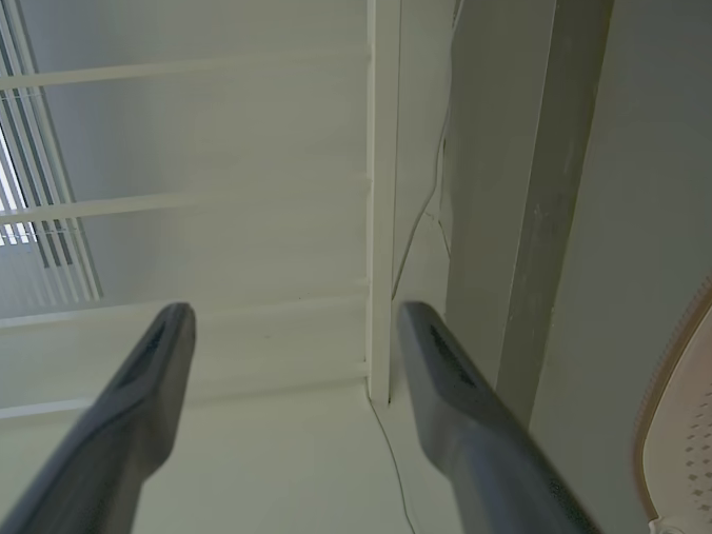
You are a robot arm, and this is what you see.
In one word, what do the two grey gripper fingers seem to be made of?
Plastic
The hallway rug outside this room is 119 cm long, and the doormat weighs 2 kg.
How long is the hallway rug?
The hallway rug is 119 cm long.
Estimate the real-world distance between the spot at (x=700, y=470) and the surface at (x=477, y=254). No need to be exact.
0.48 m
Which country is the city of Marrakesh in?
Marrakesh is in Morocco.
closer one? the spot at (x=700, y=470) / the surface at (x=60, y=262)
the spot at (x=700, y=470)
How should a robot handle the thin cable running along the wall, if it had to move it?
It should grip the cable lightly and move it slowly, without yanking or sharply bending it.
Need depth of the surface at (x=149, y=272) from the camera. No need to be exact.
1.00 m
Give me the depth of the surface at (x=477, y=254). No need to be exact.
0.91 m
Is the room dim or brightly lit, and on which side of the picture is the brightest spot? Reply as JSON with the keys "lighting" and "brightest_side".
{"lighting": "dim", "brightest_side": "left"}
